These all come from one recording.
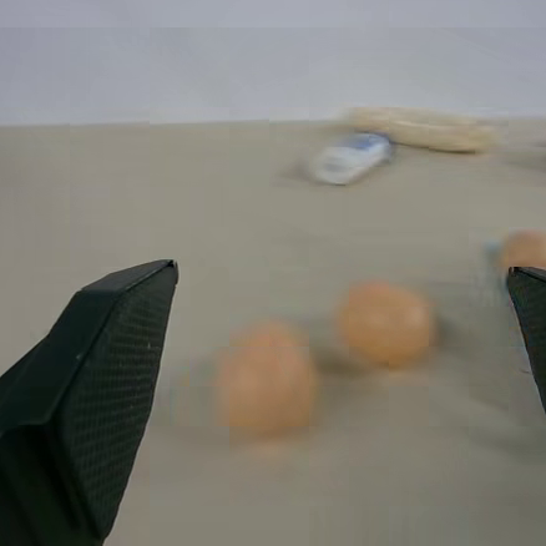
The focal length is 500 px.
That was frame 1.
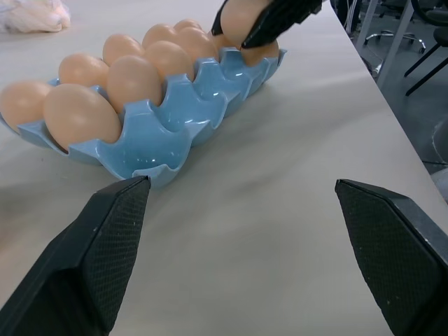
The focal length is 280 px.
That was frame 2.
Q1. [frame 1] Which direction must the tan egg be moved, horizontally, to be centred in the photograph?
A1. Left.

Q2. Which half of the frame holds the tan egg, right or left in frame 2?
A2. Left.

